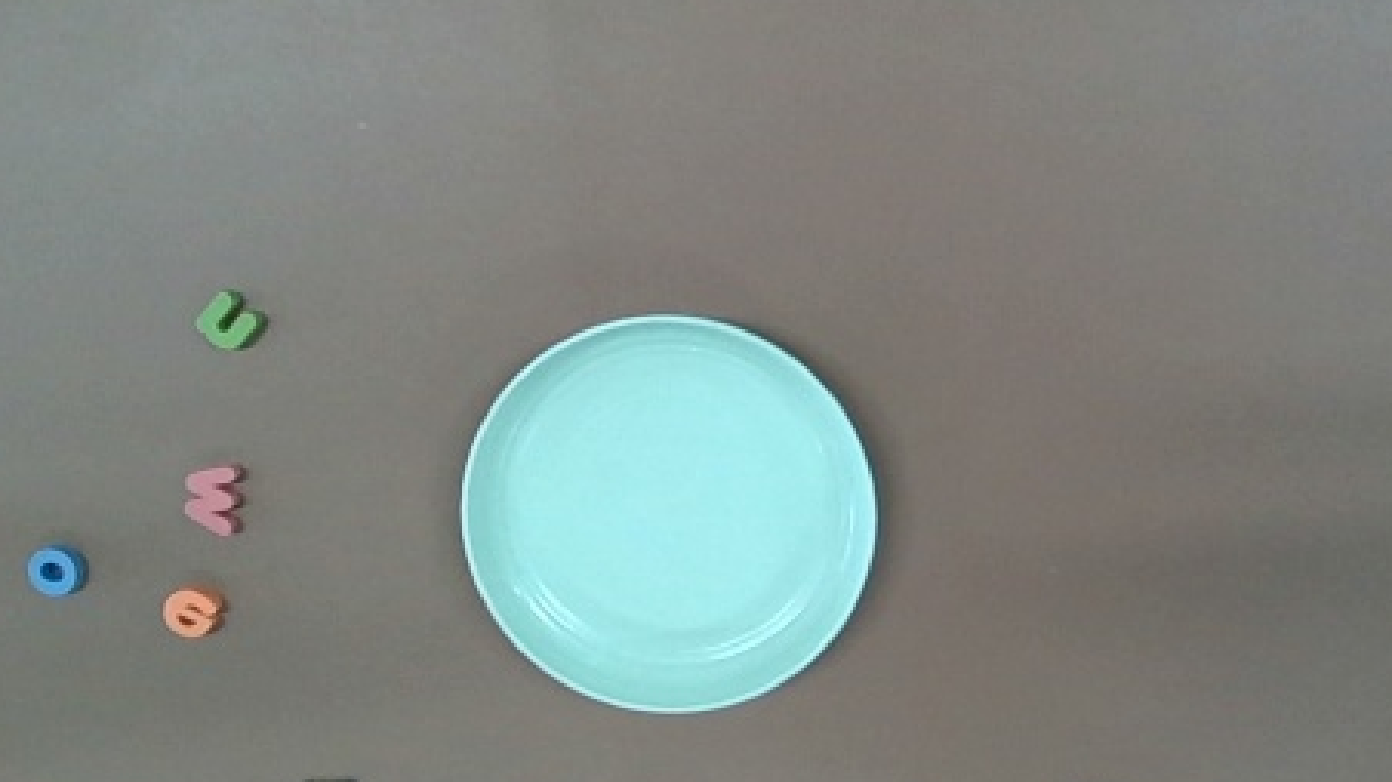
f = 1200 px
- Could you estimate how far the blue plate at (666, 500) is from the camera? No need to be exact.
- Approx. 23 in.
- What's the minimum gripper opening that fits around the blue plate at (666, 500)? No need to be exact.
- Approx. 8 in.
